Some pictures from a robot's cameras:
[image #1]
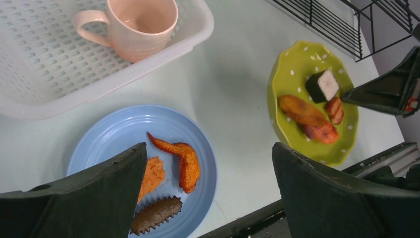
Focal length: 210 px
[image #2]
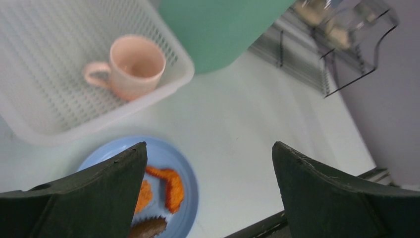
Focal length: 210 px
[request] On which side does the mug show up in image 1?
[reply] Left
